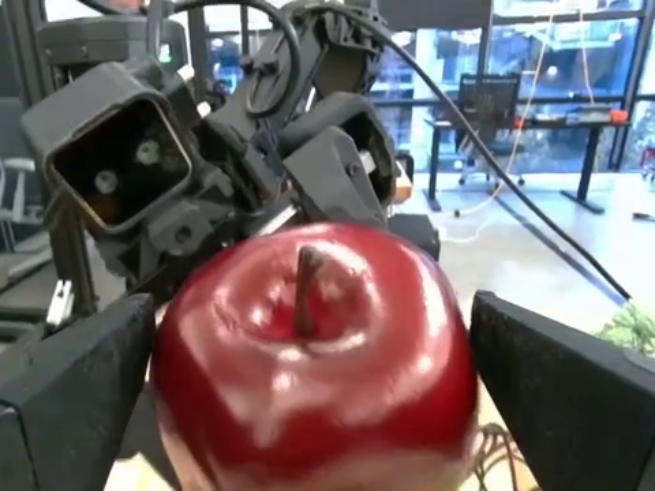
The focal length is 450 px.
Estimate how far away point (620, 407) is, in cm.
6.4
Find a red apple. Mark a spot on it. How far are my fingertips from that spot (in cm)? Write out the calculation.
Where the fingertips would meet: at (321, 318), depth ~ 10.9 cm
Red apple: at (313, 370), depth ~ 8.1 cm
Forward = object depth - fingertip depth = 8.1 - 10.9 = -2.8 cm
Right of the fingertips ~ -0.4 cm
Down from the fingertips ~ 0.5 cm
Distance = sqrt(forward**2 + right**2 + down**2) = sqrt((-2.8)**2 + (-0.4)**2 + 0.5**2) = 2.9 cm
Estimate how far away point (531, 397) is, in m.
0.08
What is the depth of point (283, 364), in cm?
8.2
